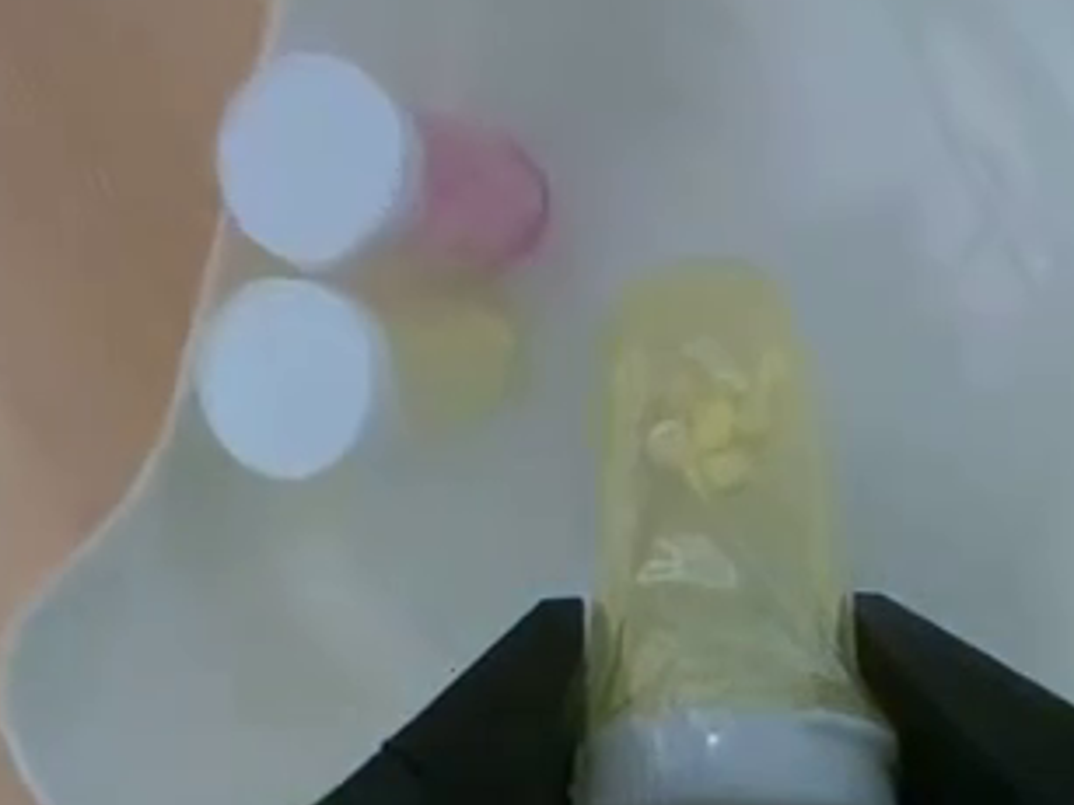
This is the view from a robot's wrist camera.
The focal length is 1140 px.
What is the distance between the camera and the white cap at column 316, row 131? Answer: 14.2 centimeters
Let me know whether the white cap at column 316, row 131 exceeds 1 centimeter in width. Yes or no? Answer: yes
